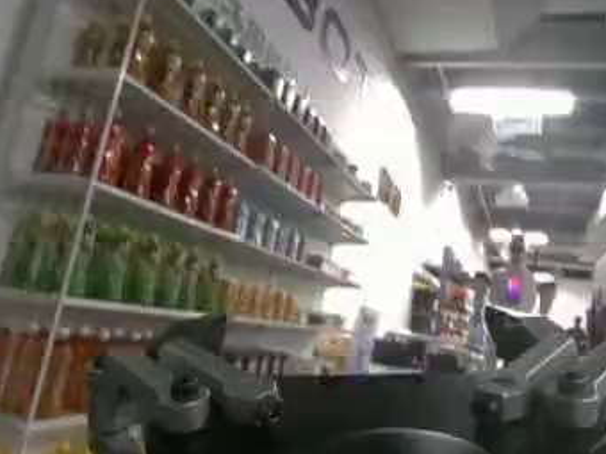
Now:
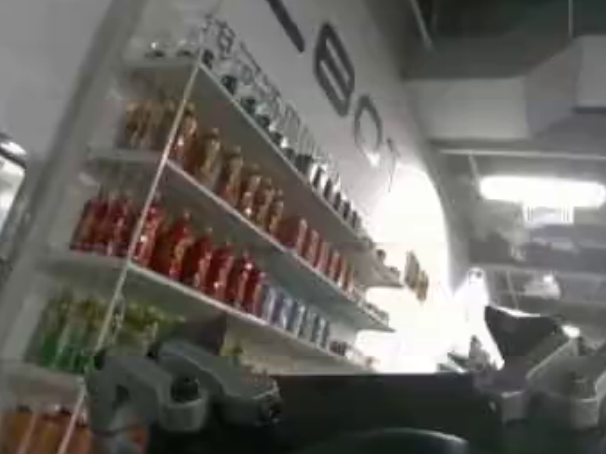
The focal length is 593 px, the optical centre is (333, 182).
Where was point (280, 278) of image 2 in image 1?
[252, 194]
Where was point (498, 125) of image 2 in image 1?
[466, 36]
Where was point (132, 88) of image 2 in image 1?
[84, 1]
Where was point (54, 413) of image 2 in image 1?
[33, 333]
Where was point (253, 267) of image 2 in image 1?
[224, 184]
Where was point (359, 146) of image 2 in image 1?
[326, 61]
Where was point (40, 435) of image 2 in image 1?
[21, 353]
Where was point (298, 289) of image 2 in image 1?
[271, 205]
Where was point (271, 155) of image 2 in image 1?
[236, 70]
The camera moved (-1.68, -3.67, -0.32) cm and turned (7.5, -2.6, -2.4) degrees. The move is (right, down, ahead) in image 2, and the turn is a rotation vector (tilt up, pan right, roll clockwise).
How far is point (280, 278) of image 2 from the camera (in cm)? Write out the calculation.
Match in image 1: (252, 194)
Lens distortion: small
With the camera's turn undone = (252, 194) rotated by (-7.5, 2.6, 2.4) degrees = (276, 269)
Shift in y = 269 - 278 = -9 px, too small to triangulate
Estimated depth ≈ 286.1 cm
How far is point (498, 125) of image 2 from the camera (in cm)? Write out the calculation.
Match in image 1: (466, 36)
Lens distortion: small
With the camera's turn undone = (466, 36) rotated by (-7.5, 2.6, 2.4) degrees = (496, 121)
Shift in y = 121 - 125 = -4 px, too small to triangulate
Estimated depth ≈ 527.2 cm
